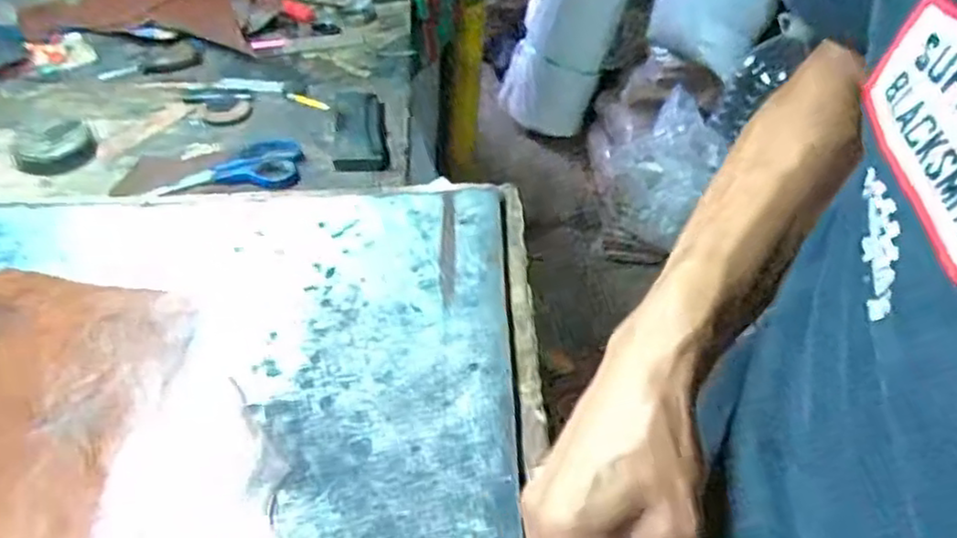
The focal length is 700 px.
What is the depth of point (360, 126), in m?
0.779
